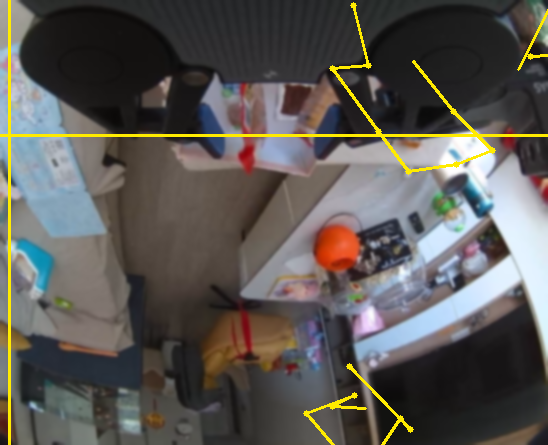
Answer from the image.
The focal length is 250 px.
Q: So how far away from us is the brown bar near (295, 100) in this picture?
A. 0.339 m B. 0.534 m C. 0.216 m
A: A
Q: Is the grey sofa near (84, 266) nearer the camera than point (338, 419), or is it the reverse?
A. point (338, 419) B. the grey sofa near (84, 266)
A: B
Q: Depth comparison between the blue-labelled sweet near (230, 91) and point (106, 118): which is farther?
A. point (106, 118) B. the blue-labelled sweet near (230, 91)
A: B
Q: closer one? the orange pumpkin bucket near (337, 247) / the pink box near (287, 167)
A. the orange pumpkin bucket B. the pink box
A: B
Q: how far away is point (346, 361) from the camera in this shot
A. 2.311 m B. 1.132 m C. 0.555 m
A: A
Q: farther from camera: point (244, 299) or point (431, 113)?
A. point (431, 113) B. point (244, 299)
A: B
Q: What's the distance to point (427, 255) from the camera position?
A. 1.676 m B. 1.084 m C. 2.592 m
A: A
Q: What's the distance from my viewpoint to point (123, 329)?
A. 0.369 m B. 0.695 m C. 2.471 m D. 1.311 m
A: D
